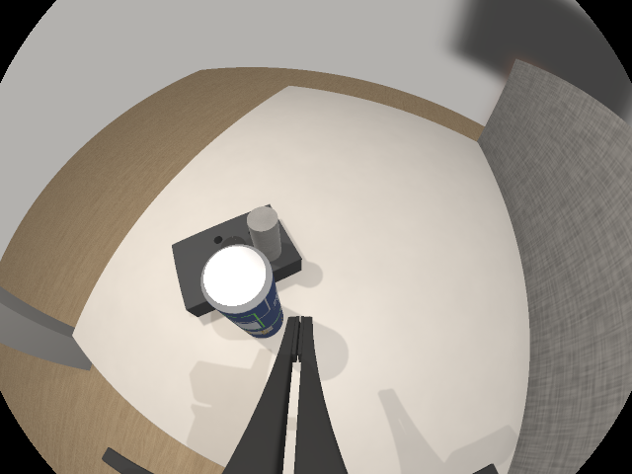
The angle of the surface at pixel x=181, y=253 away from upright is 90 degrees.
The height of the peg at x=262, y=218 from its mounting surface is 6 centimetres.
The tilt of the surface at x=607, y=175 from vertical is 0 degrees.
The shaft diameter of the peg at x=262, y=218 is 3 centimetres.
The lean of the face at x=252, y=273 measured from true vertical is 90 degrees.
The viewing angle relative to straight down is 34 degrees.
